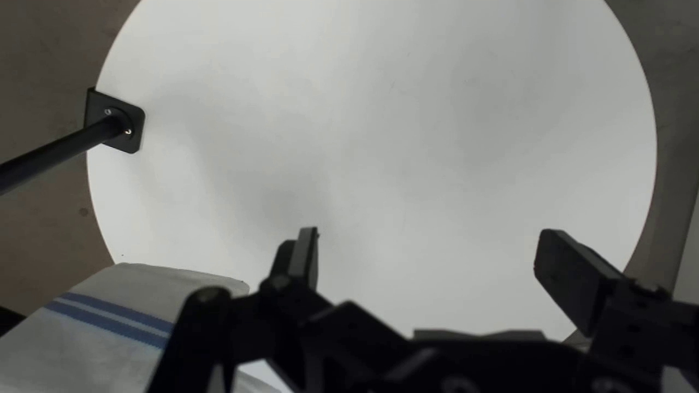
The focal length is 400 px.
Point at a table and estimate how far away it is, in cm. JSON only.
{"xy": [426, 119], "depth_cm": 59.0}
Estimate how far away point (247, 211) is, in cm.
67.5
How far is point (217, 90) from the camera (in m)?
0.60
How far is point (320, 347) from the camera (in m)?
0.09
